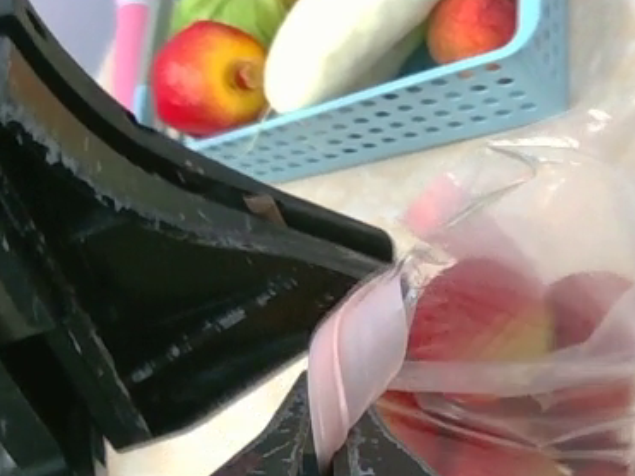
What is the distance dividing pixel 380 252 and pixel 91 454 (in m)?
0.094

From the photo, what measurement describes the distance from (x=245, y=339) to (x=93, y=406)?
0.040 metres

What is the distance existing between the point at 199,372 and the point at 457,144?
1.009 ft

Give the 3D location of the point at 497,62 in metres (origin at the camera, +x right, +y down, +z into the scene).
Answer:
(0.087, -0.084, 0.358)

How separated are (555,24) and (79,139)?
12.55 inches

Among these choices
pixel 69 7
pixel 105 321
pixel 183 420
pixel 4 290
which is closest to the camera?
pixel 4 290

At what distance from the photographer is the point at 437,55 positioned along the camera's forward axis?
42.5cm

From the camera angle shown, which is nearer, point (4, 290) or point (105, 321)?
point (4, 290)

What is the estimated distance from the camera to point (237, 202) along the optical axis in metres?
0.189

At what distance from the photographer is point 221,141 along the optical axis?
0.459 metres

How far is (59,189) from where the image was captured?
0.476 ft

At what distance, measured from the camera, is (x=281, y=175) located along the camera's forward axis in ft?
1.695

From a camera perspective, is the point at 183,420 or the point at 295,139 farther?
the point at 295,139

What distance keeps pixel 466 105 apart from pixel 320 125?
86 millimetres

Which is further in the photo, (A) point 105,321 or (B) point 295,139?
(B) point 295,139

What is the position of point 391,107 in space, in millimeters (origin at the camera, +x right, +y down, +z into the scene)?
(41, -72, 412)

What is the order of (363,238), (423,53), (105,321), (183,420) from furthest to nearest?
(423,53), (363,238), (183,420), (105,321)

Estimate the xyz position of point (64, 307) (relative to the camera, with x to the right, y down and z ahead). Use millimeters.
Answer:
(-51, 14, 152)

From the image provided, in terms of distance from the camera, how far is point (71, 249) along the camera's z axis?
0.152 metres

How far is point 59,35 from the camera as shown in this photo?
0.767m

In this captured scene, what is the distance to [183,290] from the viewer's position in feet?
0.565

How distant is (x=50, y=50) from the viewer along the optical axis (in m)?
0.163
